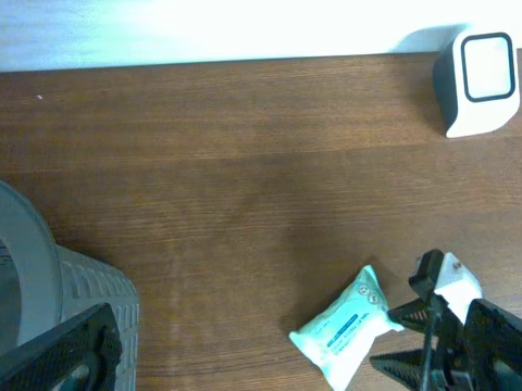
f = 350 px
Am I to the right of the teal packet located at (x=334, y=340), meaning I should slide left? no
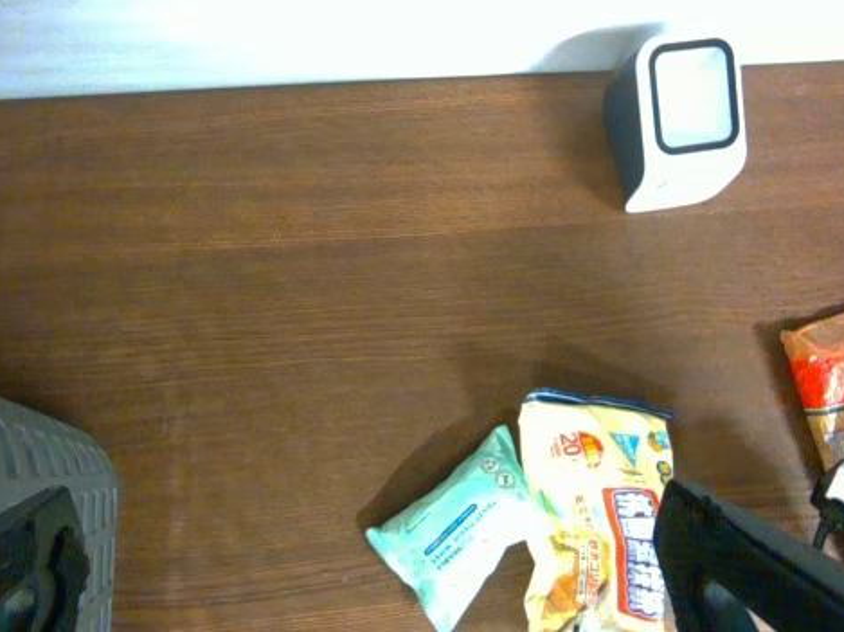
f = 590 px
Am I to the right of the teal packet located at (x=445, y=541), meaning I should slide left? no
